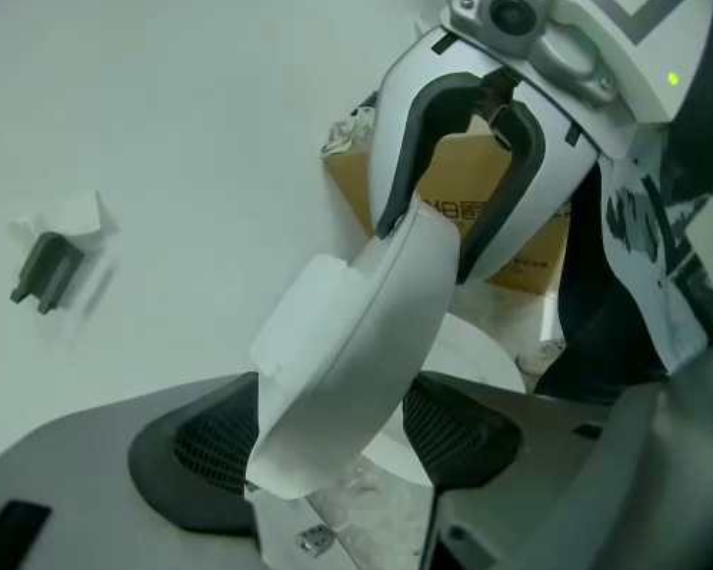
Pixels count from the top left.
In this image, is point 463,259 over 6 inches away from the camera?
No
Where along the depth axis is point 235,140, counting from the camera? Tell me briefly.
The distance from the camera to point 235,140 is 19.5 inches.
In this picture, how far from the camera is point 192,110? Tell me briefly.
Point 192,110 appears at a camera distance of 14.7 inches.
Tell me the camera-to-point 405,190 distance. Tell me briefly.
The estimated depth of point 405,190 from the camera is 4.0 inches.
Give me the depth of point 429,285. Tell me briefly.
The depth of point 429,285 is 3.5 inches.
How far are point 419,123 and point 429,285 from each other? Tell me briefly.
Point 419,123 and point 429,285 sit about 2.9 inches from each other.
